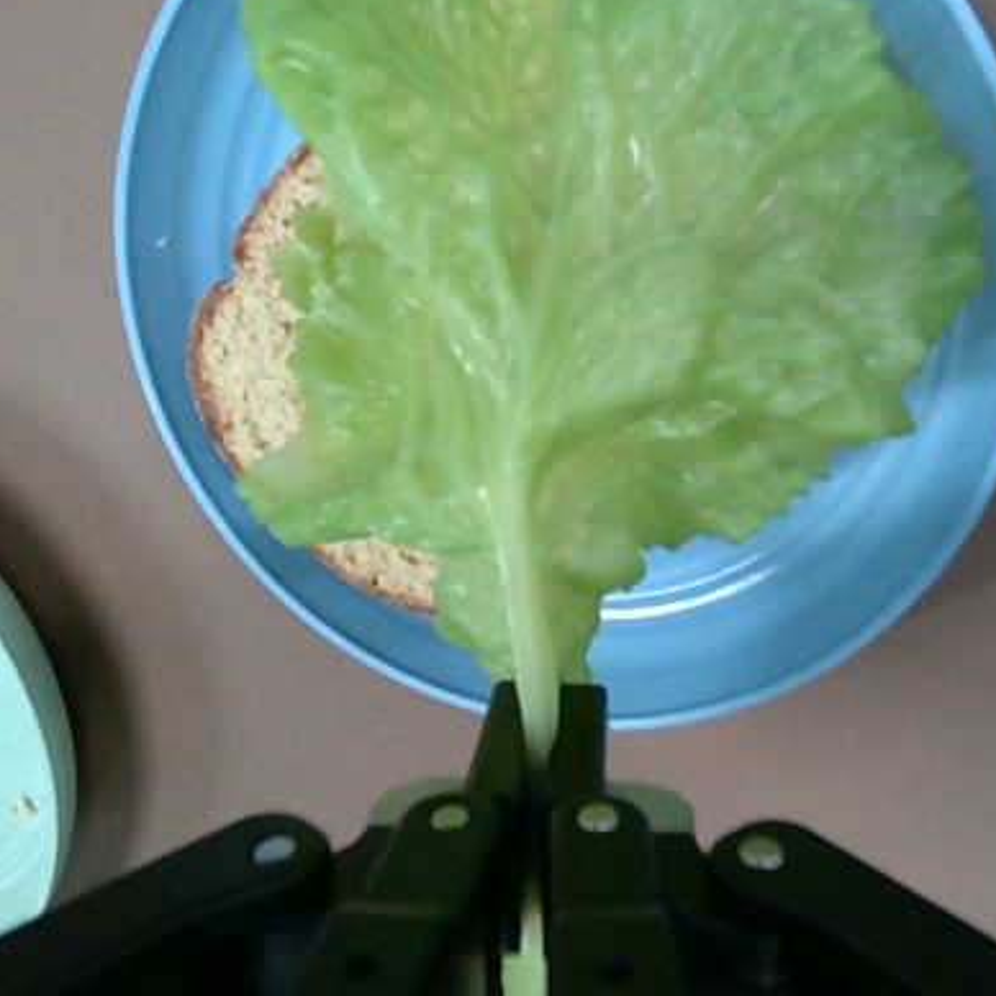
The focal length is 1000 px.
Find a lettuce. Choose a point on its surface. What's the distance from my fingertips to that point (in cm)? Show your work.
Where the fingertips would meet: at (554, 745), depth: about 16.4 cm
Lettuce: at (632, 257), depth: about 14.6 cm
Ahead = object depth - fingertip depth = 14.6 - 16.4 = -1.8 cm
Right of the fingertips: about 1.3 cm
Down from the fingertips: about -7.8 cm
Straight-line distance = sqrt(ahead^2 + right^2 + down^2) = sqrt((-1.8)^2 + 1.3^2 + (-7.8)^2) = 8.1 cm
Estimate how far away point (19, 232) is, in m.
0.27
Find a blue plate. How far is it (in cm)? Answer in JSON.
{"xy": [725, 625], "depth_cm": 23.1}
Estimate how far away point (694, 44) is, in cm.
14.8
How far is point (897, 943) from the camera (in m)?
0.10
